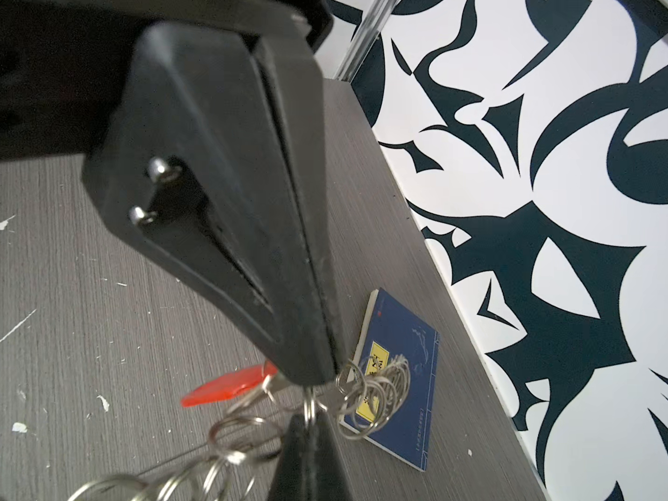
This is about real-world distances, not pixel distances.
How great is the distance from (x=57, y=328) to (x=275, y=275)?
34.0 cm

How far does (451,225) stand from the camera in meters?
0.62

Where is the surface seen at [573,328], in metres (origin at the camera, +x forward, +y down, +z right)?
(0.478, 0.105, 0.339)

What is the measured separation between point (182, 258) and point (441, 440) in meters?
0.47

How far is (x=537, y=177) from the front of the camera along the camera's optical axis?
0.50m

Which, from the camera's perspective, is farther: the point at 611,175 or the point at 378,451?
the point at 611,175

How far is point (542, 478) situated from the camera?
0.52 m

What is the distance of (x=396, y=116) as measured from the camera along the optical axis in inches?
27.25

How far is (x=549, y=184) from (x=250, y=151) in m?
0.54

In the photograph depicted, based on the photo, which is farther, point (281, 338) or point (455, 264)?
point (455, 264)

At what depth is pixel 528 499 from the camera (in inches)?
18.60

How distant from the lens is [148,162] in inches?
2.65

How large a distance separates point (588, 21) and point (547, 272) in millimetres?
315

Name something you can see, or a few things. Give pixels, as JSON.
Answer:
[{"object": "tag", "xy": [227, 389]}, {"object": "keyring", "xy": [369, 396]}]

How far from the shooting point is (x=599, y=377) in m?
0.46

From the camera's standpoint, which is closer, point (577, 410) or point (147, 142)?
point (147, 142)

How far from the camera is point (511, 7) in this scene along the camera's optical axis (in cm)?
50.0

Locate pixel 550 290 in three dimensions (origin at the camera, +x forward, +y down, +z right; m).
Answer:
(0.498, 0.056, 0.321)
